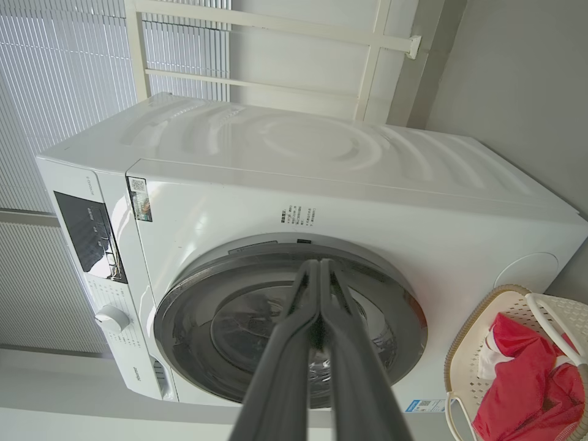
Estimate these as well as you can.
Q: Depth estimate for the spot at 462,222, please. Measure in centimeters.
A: 39.1 cm
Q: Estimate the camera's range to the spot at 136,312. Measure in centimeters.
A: 50.6 cm
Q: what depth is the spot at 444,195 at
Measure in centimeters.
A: 41.7 cm
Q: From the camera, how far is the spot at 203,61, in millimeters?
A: 1075 mm
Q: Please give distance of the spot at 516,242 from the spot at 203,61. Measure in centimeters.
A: 110.8 cm
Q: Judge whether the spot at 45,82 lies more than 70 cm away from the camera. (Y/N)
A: Y
